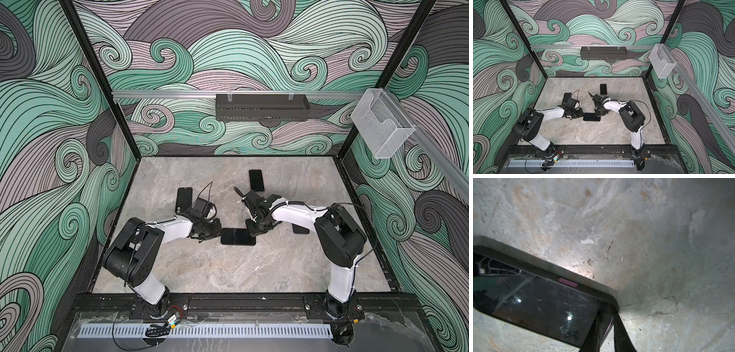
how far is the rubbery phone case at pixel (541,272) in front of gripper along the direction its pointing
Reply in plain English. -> 1.9cm.
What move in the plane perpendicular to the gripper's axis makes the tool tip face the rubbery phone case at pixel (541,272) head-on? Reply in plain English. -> Shift 6.0cm left and 3.9cm up.
